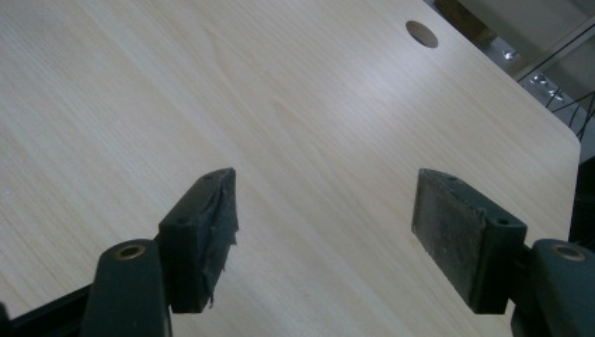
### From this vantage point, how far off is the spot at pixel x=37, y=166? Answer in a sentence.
The range from the camera to the spot at pixel x=37, y=166 is 15.9 cm.

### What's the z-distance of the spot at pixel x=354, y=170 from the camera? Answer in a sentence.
Seen from the camera, the spot at pixel x=354, y=170 lies at a depth of 23.8 cm.

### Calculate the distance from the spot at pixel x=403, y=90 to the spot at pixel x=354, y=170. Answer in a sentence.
The spot at pixel x=403, y=90 and the spot at pixel x=354, y=170 sit about 13.1 cm from each other.

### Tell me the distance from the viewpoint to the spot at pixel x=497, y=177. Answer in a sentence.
The distance between the camera and the spot at pixel x=497, y=177 comes out to 30.5 cm.

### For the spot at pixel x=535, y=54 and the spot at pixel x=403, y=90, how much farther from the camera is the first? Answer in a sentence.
From the viewpoint, the spot at pixel x=535, y=54 is farther than the spot at pixel x=403, y=90 by approximately 108.0 cm.

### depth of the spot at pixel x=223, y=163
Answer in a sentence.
The spot at pixel x=223, y=163 is at a depth of 19.9 cm.

